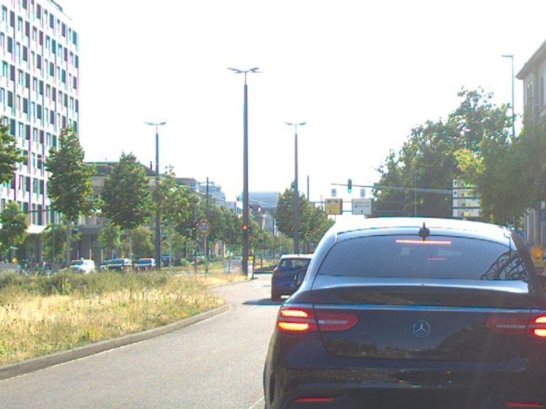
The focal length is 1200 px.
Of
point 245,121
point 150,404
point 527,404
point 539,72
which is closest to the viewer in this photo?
point 527,404

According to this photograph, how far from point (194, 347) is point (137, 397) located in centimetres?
644

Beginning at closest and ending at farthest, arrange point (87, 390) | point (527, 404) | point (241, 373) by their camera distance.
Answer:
1. point (527, 404)
2. point (87, 390)
3. point (241, 373)

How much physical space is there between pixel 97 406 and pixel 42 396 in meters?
1.11

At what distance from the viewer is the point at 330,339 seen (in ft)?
22.4

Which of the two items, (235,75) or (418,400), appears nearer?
(418,400)

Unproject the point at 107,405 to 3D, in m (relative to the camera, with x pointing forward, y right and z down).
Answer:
(11.89, -1.58, 1.86)

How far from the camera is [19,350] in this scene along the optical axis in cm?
1623

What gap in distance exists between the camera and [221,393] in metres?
13.1

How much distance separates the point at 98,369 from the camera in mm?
15481

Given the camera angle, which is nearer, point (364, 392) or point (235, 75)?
point (364, 392)

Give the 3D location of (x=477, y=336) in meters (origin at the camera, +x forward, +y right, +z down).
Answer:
(6.89, 1.19, 0.74)

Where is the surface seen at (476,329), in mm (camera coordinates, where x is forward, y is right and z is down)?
(6911, 1187, 700)

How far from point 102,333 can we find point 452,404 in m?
13.1

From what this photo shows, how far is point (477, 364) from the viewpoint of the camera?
6.88 m

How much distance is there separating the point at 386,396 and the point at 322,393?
1.40ft

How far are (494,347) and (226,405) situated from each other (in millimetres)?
5317

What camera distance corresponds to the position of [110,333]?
66.8 feet

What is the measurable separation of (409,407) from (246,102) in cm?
6823

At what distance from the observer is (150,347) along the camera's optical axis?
19174mm

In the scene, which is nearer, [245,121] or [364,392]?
[364,392]

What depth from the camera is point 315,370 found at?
701 cm

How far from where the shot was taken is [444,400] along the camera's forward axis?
6838mm
